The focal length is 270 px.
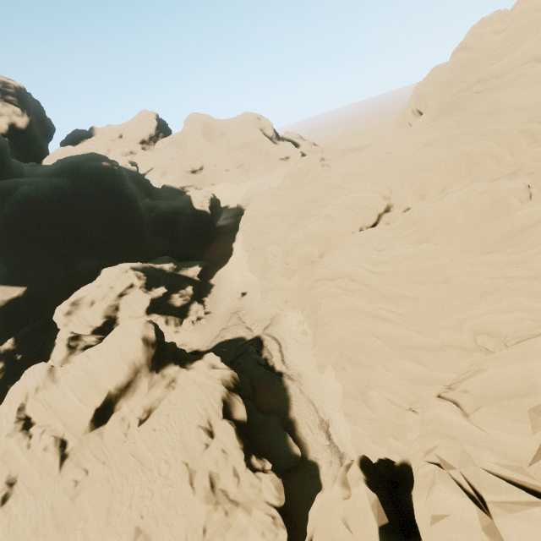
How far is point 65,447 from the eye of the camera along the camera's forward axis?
732 inches

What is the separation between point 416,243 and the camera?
2172cm

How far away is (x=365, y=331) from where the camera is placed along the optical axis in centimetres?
2158

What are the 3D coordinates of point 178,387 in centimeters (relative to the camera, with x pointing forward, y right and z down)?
(2320, -787, 1004)

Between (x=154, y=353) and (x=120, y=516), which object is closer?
(x=120, y=516)

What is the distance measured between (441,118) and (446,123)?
2.73 meters

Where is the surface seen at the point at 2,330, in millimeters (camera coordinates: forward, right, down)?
(35469, -35192, 7814)

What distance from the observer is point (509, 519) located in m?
3.74

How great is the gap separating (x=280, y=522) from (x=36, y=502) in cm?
1492

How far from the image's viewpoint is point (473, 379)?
6352mm

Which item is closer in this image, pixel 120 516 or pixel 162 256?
pixel 120 516

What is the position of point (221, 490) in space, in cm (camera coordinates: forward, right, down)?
(1659, -298, 1351)

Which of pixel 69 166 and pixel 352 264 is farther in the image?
pixel 69 166

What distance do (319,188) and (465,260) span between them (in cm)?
2193

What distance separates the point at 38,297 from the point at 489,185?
52.9m

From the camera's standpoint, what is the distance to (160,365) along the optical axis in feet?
79.1

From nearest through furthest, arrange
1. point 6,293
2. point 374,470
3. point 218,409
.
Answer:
1. point 374,470
2. point 218,409
3. point 6,293

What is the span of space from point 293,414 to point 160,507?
40.3 feet

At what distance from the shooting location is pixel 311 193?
120ft

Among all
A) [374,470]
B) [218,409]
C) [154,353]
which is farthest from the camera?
[154,353]

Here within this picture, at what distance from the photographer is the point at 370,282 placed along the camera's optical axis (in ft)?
72.8

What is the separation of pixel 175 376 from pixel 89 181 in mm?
44625

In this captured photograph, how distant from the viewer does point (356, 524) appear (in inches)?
205
